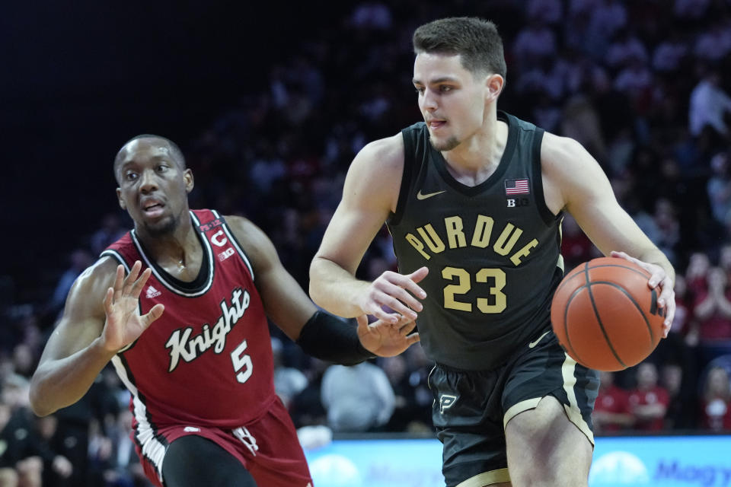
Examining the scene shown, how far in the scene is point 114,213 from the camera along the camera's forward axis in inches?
584

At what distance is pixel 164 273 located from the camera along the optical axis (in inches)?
175

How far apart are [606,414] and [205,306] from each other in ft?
16.5

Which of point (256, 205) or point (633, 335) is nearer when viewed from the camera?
point (633, 335)

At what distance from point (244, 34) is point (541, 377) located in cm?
1347

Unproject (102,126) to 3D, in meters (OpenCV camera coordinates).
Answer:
(-4.29, -1.91, 15.32)

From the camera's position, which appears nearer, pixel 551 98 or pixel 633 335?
pixel 633 335

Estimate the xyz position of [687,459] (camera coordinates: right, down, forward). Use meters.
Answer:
(2.52, 1.70, 7.34)

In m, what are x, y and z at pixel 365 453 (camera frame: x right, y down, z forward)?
(0.00, 1.79, 7.97)

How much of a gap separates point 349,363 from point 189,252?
0.96m

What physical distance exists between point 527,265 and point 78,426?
654 cm

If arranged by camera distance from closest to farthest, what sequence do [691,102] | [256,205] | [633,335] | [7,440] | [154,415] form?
1. [633,335]
2. [154,415]
3. [7,440]
4. [691,102]
5. [256,205]

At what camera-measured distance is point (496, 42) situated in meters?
3.89

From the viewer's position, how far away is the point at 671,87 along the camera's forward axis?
38.2 ft

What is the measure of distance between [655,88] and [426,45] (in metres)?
8.70

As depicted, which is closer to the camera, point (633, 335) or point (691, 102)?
point (633, 335)

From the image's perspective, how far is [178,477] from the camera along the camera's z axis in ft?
13.0

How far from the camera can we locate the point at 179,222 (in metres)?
4.57

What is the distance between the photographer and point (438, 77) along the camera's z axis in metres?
3.70

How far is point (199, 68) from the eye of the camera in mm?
15992

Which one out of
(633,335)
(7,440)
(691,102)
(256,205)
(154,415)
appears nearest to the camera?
(633,335)

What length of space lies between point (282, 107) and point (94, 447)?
258 inches

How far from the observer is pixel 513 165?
385 cm
